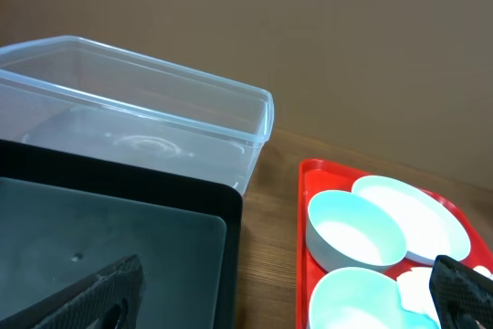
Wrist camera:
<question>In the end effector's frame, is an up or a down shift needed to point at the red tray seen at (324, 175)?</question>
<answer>down</answer>
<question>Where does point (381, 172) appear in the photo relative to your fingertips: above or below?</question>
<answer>above</answer>
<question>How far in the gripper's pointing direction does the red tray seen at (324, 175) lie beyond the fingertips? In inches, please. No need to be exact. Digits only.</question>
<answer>15</answer>
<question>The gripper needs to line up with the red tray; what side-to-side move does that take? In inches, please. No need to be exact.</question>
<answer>2 to the right</answer>
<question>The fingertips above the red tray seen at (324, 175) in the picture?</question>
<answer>no</answer>
